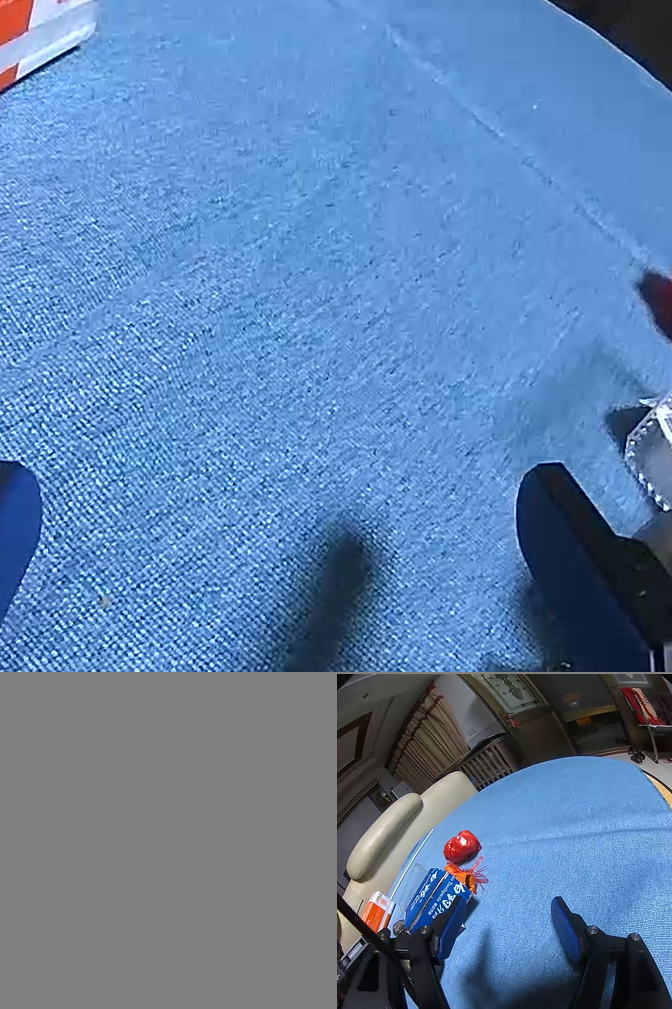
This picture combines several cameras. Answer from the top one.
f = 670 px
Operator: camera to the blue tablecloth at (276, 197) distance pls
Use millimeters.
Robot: 207
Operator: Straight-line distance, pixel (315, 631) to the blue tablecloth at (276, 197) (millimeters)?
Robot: 132
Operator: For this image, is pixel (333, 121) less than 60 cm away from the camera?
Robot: Yep.
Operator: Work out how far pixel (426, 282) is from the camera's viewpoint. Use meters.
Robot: 0.215
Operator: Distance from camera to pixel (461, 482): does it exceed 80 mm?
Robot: Yep.
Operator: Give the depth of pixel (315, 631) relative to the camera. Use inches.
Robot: 5.1
